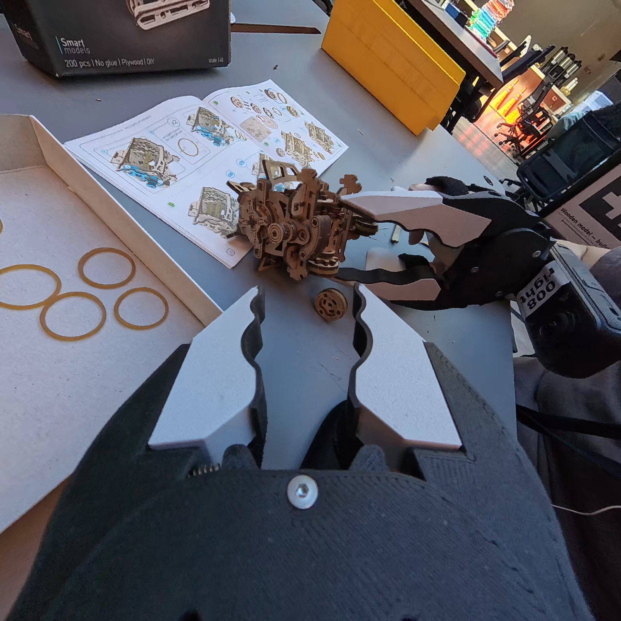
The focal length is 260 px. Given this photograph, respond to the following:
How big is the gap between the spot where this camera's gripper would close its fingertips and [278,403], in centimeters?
8.2

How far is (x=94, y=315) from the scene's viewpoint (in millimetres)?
147

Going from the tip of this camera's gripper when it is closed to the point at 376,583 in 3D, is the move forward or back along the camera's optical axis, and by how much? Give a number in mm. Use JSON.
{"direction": "back", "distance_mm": 113}

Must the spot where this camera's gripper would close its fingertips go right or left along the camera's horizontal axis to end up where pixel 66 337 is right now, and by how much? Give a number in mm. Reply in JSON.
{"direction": "left", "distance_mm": 126}

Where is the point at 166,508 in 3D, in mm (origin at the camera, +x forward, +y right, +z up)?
(48, -27, -37)

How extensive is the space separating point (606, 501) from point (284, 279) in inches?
12.80

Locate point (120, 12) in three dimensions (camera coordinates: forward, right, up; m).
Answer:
(0.205, -0.149, 0.234)

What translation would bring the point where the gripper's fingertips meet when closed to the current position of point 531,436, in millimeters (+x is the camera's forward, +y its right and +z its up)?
(128, 239, -150)

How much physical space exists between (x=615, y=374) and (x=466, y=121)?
6134 millimetres

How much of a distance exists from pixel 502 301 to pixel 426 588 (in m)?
0.46

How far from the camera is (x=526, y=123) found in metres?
4.95

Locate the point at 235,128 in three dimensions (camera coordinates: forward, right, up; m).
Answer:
(0.272, -0.079, 0.190)

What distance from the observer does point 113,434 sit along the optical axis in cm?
6.4

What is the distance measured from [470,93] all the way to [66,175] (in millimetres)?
2420

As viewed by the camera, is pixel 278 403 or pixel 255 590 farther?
pixel 278 403

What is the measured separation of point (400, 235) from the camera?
346 millimetres

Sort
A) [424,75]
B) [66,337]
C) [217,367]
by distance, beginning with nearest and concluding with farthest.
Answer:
[217,367]
[66,337]
[424,75]

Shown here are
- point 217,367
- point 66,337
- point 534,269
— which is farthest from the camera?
point 534,269

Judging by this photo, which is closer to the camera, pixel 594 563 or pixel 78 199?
pixel 78 199

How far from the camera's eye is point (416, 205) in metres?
0.17

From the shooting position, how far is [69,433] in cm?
12.2

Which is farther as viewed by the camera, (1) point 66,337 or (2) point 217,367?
(1) point 66,337

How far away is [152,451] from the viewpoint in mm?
61

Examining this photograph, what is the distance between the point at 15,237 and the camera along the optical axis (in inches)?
5.73

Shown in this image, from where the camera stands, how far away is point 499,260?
7.69 inches

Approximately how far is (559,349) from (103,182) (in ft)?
1.05

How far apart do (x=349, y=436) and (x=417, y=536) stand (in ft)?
0.43
